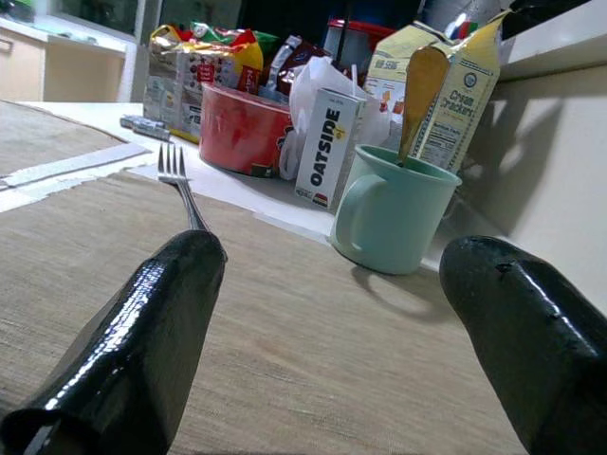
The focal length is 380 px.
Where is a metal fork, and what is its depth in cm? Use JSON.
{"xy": [172, 174], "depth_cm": 35.4}
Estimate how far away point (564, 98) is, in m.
0.368
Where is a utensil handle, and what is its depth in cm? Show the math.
Position in the image: (367, 184)
Edge pixels: (344, 244), (370, 174)
Size in the image = √((370 - 344)² + (244 - 174)²) = 75 px
Actual size ≈ 5.3 cm
Depth = focal length · actual size / size in the image = 380 · 5.3 / 75 = 26.9 cm
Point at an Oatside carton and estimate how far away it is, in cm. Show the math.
Position in the image: (327, 155)
Edge pixels: (316, 203), (342, 94)
Size in the image = √((342 - 316)² + (203 - 94)²) = 112 px
Actual size ≈ 11.6 cm
Depth = focal length · actual size / size in the image = 380 · 11.6 / 112 = 39.4 cm
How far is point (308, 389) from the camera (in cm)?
15.3
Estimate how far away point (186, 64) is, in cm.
50.8
